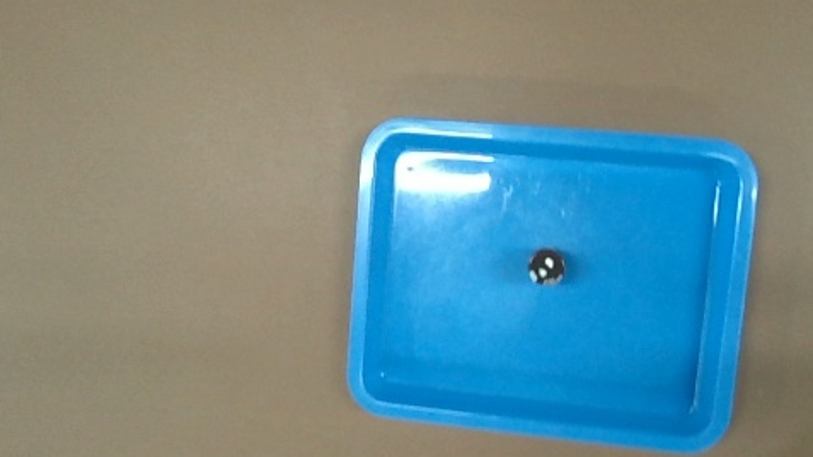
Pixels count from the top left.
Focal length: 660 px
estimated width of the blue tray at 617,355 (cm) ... 33
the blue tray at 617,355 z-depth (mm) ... 589
